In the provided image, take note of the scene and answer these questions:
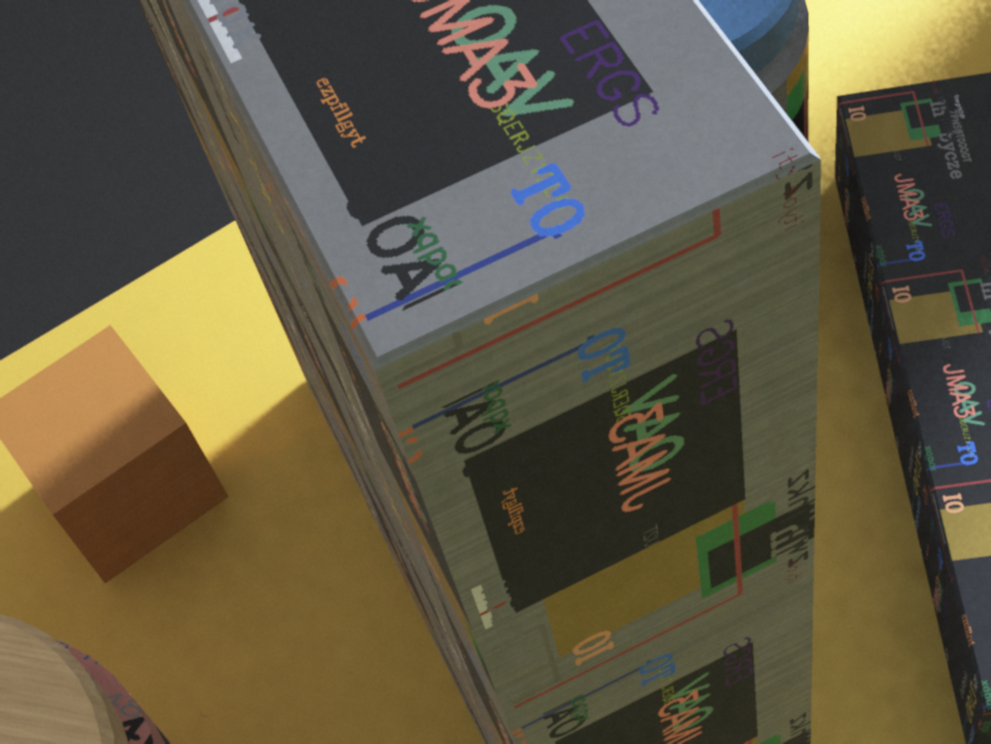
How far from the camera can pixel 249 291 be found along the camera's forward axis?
539 millimetres

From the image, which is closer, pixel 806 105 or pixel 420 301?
pixel 420 301

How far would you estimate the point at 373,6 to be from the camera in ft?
0.658

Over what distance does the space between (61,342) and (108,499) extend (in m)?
0.088

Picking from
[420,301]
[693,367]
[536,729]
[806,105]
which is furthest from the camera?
[806,105]

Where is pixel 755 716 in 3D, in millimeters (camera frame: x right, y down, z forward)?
(44, 58, 299)

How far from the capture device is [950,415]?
43.8 cm

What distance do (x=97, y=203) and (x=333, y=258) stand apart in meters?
1.683

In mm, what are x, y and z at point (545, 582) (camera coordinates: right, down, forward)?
(6, 27, 227)

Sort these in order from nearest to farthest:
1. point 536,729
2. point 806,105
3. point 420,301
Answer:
point 420,301 → point 536,729 → point 806,105

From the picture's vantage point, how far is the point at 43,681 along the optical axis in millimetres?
346

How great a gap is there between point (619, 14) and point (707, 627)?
10.3cm

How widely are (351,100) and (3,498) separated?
0.349m

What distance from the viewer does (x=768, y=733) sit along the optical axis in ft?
1.012

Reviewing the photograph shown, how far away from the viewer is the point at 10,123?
1889 millimetres

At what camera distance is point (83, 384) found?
477 mm

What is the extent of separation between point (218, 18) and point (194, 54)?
0.039m

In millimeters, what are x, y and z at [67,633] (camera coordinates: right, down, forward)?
(-117, 71, 485)

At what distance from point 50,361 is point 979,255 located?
10.72 inches

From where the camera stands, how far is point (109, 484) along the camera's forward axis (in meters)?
0.463

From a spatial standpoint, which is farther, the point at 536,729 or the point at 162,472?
the point at 162,472

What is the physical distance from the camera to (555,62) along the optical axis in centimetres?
19.2

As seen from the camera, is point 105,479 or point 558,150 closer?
point 558,150
